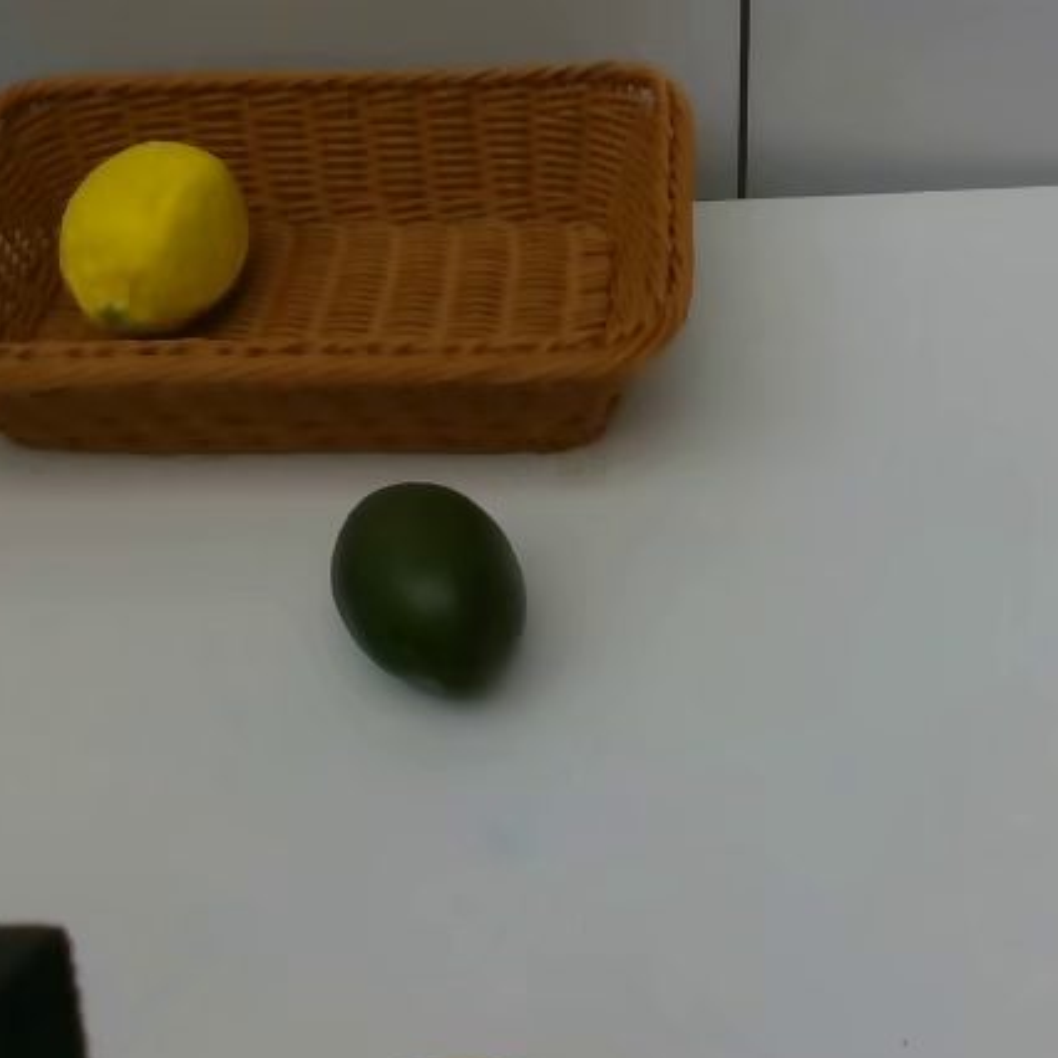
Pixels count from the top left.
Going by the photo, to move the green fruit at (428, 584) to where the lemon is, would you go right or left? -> Left.
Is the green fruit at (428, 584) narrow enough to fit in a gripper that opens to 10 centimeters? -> Yes.
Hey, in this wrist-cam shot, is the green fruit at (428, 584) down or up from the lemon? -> Down.
